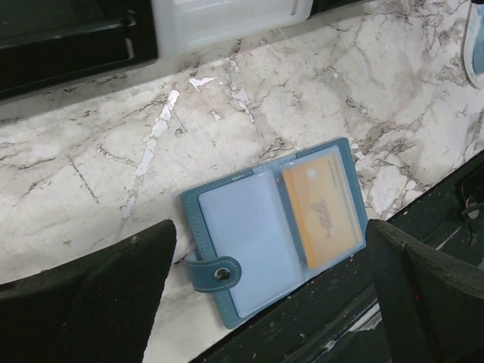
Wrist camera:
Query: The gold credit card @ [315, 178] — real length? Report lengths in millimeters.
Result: about 86 mm
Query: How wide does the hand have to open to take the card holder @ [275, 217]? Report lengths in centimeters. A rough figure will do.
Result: about 10 cm
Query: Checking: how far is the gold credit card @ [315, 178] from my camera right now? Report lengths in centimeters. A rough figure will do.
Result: about 27 cm
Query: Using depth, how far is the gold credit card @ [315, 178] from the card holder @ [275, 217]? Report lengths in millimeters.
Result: about 49 mm
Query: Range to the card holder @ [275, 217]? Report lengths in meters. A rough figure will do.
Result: about 0.25 m
